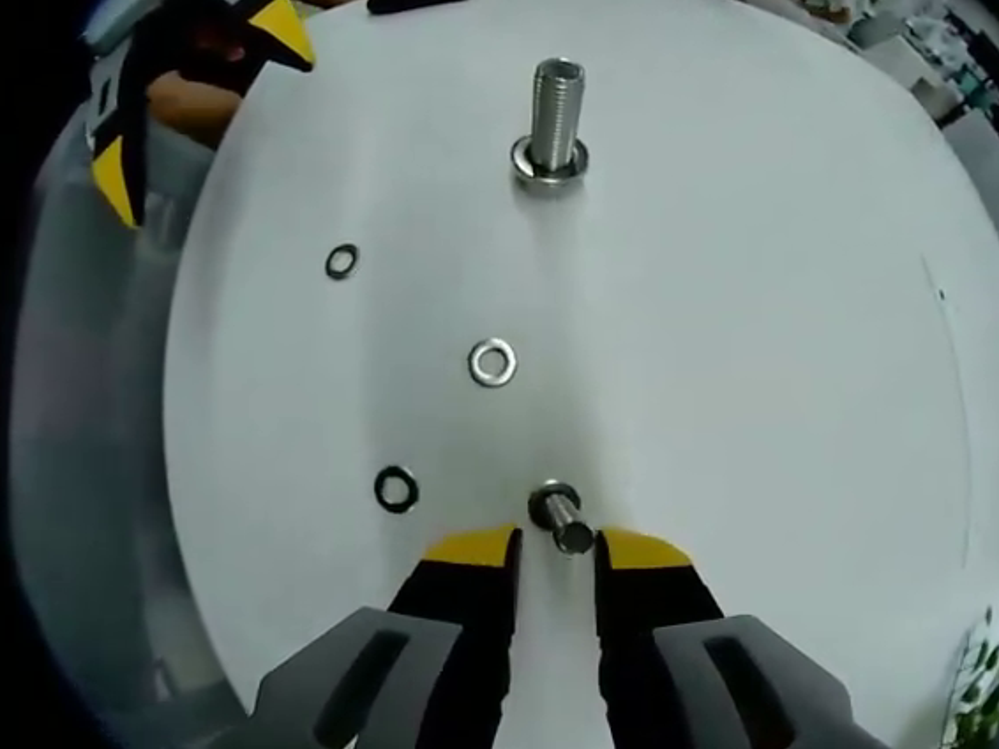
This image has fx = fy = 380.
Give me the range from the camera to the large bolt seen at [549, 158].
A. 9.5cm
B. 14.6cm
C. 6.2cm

B. 14.6cm

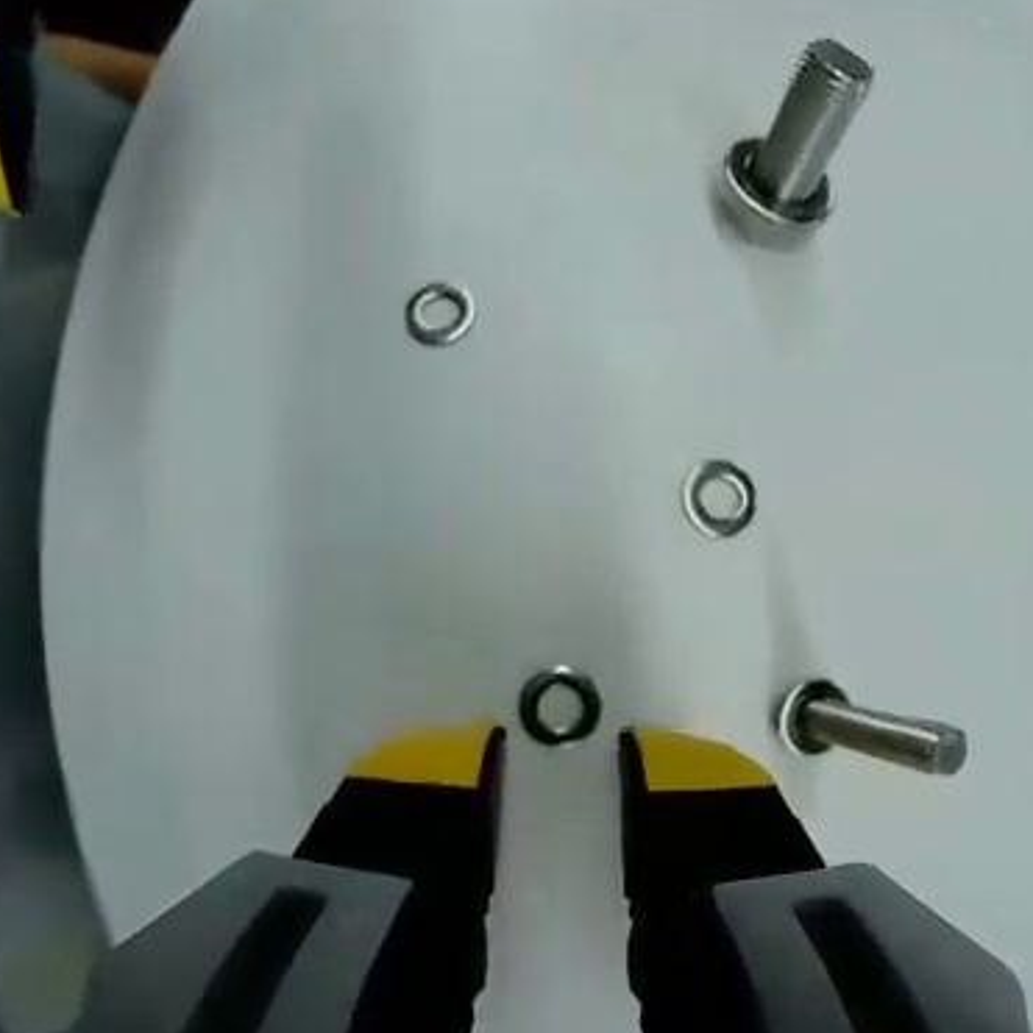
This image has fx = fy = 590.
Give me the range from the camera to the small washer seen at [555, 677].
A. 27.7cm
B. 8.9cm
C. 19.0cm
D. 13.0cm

D. 13.0cm

